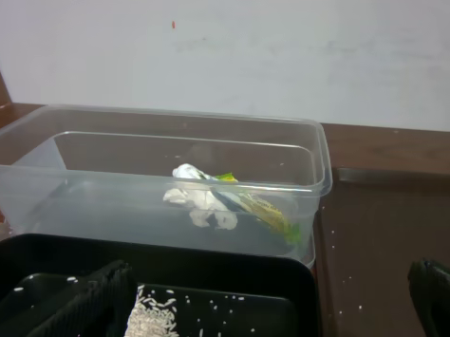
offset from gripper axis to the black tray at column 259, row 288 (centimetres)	0.9 to the left / 14.4 down
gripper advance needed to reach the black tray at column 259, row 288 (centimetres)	12.7
